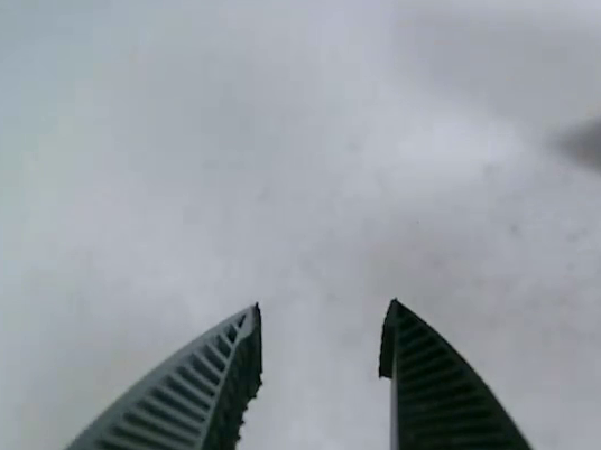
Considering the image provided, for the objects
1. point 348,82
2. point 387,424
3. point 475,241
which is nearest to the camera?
point 387,424

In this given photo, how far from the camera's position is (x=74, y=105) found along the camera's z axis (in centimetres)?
32.0

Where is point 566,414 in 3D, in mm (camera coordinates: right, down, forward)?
(96, 69, 186)

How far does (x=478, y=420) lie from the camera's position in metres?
0.089

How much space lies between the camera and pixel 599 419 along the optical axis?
184 mm

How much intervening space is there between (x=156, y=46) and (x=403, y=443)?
32.3cm

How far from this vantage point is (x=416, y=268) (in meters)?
0.225

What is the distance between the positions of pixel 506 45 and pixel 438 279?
15.9cm

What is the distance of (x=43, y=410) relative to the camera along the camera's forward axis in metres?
0.212

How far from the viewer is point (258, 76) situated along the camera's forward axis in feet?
1.021

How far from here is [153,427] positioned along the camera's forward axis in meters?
0.087

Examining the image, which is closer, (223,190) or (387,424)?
(387,424)

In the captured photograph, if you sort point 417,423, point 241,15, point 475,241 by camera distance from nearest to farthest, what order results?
point 417,423, point 475,241, point 241,15

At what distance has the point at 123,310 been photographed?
0.233 metres

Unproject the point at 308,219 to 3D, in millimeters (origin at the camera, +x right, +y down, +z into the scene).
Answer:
(4, -2, 247)

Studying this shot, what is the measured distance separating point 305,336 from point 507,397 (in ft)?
0.264

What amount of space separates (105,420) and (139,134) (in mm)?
235

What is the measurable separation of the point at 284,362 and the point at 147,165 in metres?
0.140

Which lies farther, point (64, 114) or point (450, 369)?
point (64, 114)

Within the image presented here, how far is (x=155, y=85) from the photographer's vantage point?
0.320 meters

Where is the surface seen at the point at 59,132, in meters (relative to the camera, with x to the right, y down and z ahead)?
(-0.147, -0.056, 0.307)

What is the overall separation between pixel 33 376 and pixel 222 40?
23.1cm
